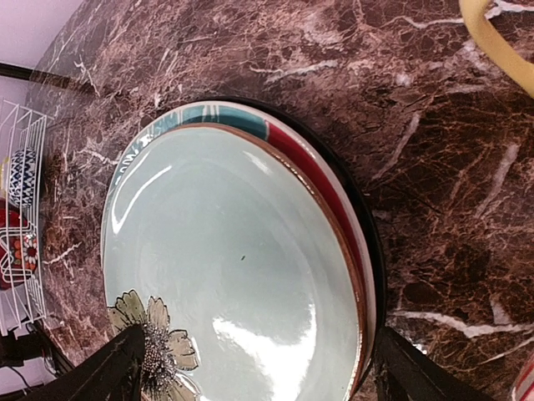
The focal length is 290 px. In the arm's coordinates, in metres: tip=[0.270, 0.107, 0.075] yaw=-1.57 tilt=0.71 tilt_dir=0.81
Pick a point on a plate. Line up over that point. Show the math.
Plate: at (219, 230)
Spot straight below the gripper: (295, 320)
Gap right in the image ≈ -0.044 m
Gap up in the image ≈ 0.038 m
Image right, in the arm's axes = (cos(yaw), sin(yaw)) = (cos(-1.57), sin(-1.57)) = (0.001, -1.000)
Image up, in the arm's axes = (-sin(yaw), cos(yaw)) = (1.000, 0.001)
Move = gap right · image right + gap up · image up = -0.044 · (0.001, -1.000) + 0.038 · (1.000, 0.001) = (0.038, 0.044) m
New position = tip + move = (0.270, 0.107) + (0.038, 0.044) = (0.308, 0.151) m
Length of the move = √(0.038² + 0.044²) = 0.058 m
Lined up before the move (within 0.02 m)? 0.058 ≥ 0.02, so no
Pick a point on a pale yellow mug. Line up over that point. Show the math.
Pale yellow mug: at (477, 29)
Spot straight below the gripper: (295, 320)
Gap right in the image ≈ 0.075 m
Gap up in the image ≈ 0.098 m
Image right, in the arm's axes = (cos(yaw), sin(yaw)) = (cos(-1.57), sin(-1.57)) = (0.001, -1.000)
Image up, in the arm's axes = (-sin(yaw), cos(yaw)) = (1.000, 0.001)
Move = gap right · image right + gap up · image up = 0.075 · (0.001, -1.000) + 0.098 · (1.000, 0.001) = (0.098, -0.075) m
New position = tip + move = (0.270, 0.107) + (0.098, -0.075) = (0.368, 0.032) m
Length of the move = √(0.098² + (-0.075)²) = 0.123 m
Lined up before the move (within 0.02 m)? 0.123 ≥ 0.02, so no
